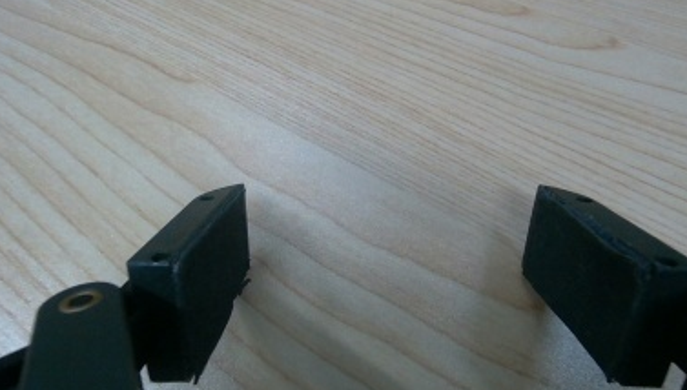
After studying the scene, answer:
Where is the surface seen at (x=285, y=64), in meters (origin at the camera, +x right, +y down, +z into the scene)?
(-0.020, -0.046, 0.139)

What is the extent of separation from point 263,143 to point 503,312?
83mm

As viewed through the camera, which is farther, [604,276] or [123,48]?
[123,48]

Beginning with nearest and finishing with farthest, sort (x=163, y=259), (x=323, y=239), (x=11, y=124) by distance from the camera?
1. (x=163, y=259)
2. (x=323, y=239)
3. (x=11, y=124)

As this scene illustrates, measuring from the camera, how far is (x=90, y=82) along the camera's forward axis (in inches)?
5.43

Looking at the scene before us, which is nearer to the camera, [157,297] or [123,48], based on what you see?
[157,297]

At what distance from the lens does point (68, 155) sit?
12.3 cm

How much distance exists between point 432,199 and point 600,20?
10.2cm

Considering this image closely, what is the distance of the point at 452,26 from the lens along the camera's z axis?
0.146 metres

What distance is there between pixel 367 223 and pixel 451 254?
0.078 feet

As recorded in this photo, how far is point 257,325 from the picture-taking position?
0.320 ft

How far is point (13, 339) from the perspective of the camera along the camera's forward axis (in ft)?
0.320

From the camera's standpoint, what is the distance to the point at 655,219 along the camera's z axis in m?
0.107

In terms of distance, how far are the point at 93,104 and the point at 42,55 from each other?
0.117 ft

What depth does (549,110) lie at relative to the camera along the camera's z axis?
0.126 meters

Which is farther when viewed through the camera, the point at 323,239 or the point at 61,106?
the point at 61,106

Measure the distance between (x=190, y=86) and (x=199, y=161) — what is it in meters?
0.032

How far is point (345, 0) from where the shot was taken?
0.507 feet

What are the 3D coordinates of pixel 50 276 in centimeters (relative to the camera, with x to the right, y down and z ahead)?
(-7.8, 2.1, 10.5)

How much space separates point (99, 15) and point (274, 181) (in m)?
0.108

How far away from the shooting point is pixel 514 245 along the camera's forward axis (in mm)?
105

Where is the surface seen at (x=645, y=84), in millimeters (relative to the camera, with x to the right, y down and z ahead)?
(101, -37, 130)

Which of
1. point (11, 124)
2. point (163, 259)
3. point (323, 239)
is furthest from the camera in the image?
point (11, 124)
